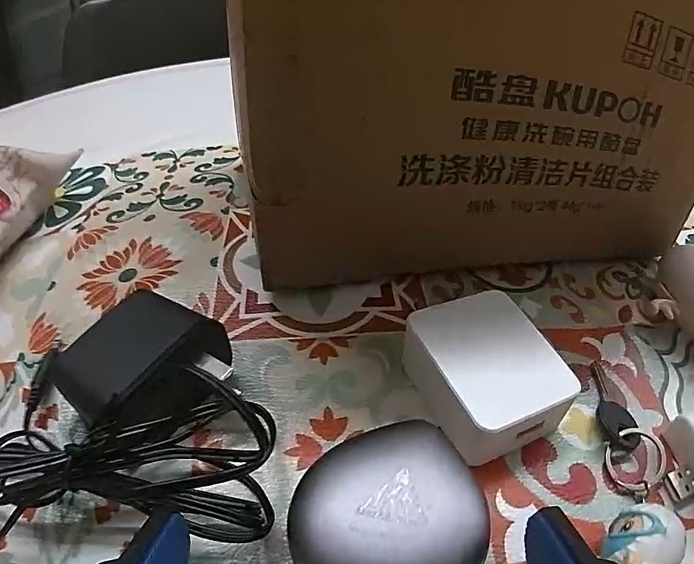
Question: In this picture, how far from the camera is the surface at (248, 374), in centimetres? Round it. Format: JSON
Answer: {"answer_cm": 17}

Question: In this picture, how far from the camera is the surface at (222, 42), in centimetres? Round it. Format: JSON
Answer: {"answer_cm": 58}

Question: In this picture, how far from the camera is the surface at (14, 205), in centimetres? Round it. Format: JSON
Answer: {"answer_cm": 23}

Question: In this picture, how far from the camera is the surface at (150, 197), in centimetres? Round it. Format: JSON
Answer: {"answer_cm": 27}

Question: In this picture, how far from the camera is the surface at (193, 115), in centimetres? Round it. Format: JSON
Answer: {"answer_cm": 38}

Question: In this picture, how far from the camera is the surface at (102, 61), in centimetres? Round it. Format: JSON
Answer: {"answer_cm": 57}

